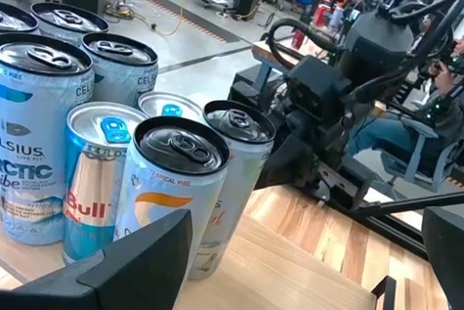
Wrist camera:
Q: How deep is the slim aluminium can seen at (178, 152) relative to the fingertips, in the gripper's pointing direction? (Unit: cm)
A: 7 centimetres.
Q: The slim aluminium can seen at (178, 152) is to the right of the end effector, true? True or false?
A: False.
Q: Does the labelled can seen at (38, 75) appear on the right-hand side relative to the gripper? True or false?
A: False.
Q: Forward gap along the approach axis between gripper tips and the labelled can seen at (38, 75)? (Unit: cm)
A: 9 centimetres.
